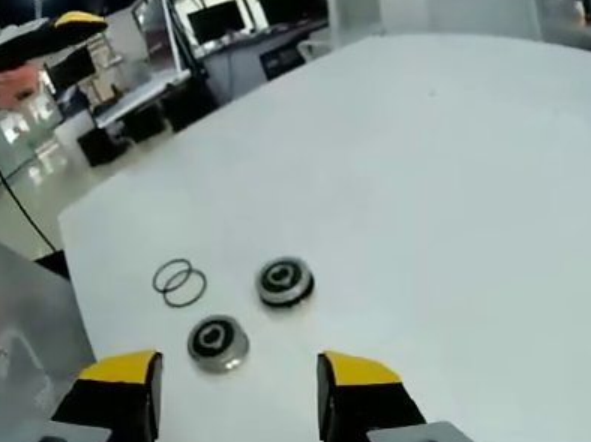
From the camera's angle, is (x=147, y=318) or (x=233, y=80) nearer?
(x=147, y=318)

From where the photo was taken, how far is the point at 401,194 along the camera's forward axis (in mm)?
303

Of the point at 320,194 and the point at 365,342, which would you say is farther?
the point at 320,194

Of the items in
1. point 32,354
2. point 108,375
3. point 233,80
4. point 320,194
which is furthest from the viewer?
point 233,80

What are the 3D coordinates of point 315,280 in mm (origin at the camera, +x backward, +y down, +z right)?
(-248, 47, 17)

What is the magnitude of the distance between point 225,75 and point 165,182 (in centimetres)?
194.0

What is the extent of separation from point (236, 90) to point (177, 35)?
148.0 cm

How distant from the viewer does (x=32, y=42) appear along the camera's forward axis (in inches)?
6.36

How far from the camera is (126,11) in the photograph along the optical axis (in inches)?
169.04

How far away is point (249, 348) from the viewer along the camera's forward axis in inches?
8.30

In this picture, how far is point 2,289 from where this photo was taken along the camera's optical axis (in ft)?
0.706

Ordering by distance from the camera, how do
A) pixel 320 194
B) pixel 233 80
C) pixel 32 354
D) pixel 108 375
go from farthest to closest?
pixel 233 80, pixel 320 194, pixel 32 354, pixel 108 375

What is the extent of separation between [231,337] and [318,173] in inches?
9.03

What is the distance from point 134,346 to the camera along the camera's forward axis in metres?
0.230

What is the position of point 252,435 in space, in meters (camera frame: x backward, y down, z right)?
(-0.159, 0.130, -0.020)

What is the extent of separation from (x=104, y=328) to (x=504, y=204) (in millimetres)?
393

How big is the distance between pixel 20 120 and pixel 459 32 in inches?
249.81

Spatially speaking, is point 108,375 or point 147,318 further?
point 147,318

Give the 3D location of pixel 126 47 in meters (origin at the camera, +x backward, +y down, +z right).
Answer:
(-4.459, -3.140, -2.922)

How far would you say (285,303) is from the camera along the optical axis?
222mm

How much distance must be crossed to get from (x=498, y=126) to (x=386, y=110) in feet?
0.602

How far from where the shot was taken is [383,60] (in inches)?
28.33

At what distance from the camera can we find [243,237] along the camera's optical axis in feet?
1.029
